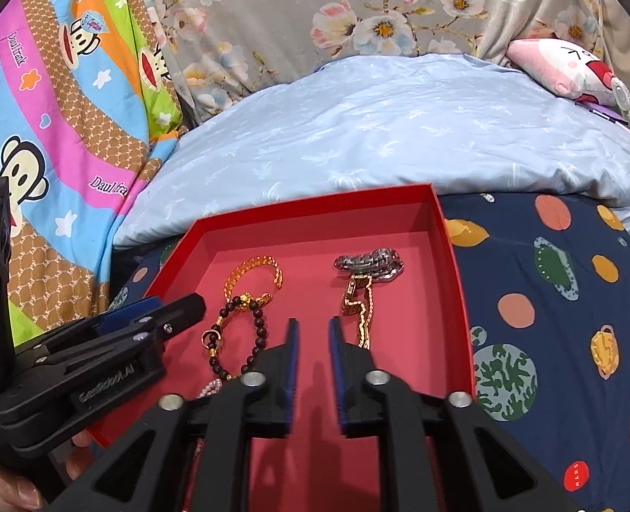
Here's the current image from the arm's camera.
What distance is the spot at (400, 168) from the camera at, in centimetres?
~25.6 centimetres
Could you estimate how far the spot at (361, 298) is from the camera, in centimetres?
~19.8 centimetres
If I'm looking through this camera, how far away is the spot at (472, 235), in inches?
~8.1 inches
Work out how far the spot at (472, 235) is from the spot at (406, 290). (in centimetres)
~8.3 centimetres
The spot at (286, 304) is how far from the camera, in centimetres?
~21.5 centimetres
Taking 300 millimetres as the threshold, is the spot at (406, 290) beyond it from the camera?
no
